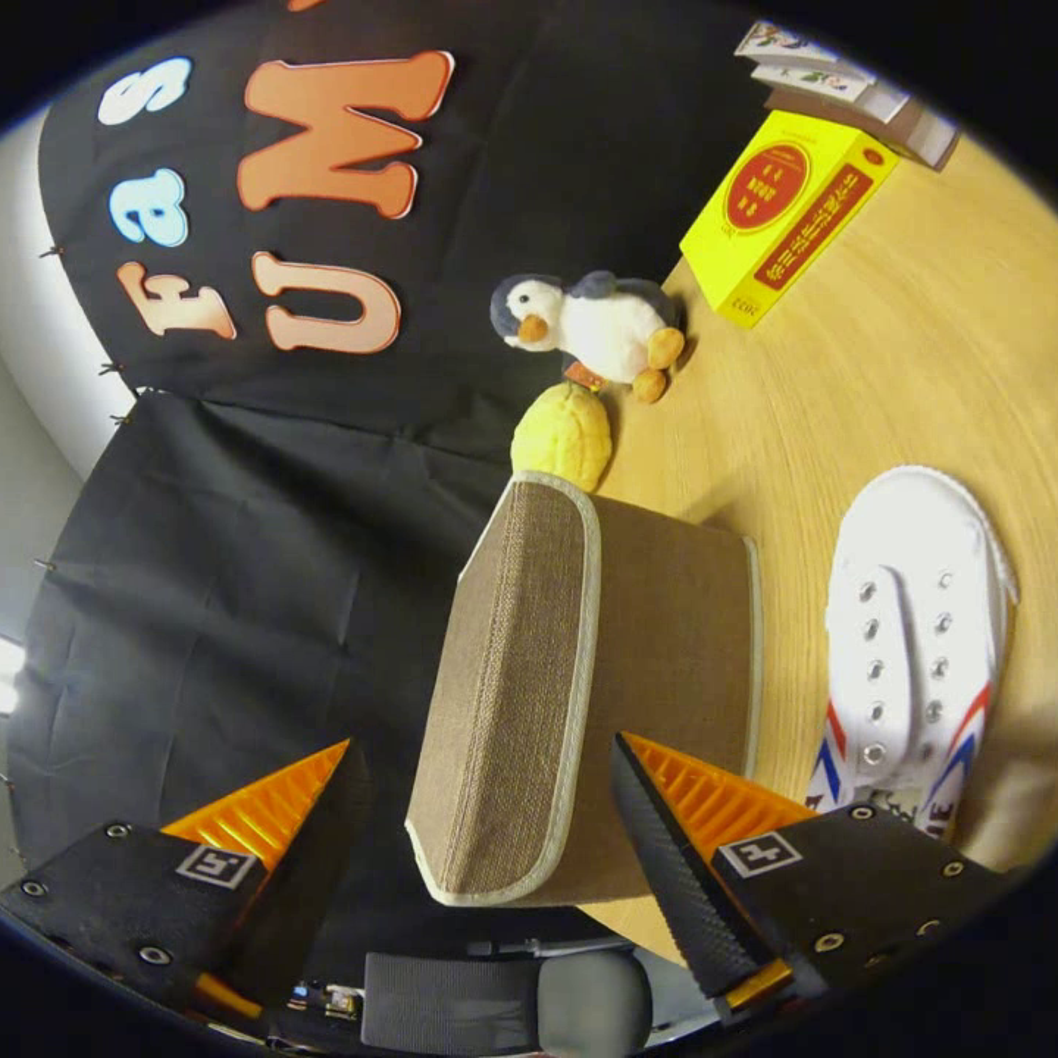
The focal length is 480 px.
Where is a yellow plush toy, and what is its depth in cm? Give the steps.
Location: (563, 437)
Edge pixels: (521, 420), (613, 446)
Size in the image = sqrt((613 - 521)^2 + (446 - 420)^2) = 96 px
Physical size: about 12.4 cm
Depth = focal length * physical size / size in the image = 480 * 12.4 / 96 = 62.0 cm
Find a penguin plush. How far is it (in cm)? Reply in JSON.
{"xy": [588, 326], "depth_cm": 46.3}
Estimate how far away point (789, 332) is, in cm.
28.5
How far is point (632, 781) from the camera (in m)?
0.115
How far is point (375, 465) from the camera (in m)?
1.177
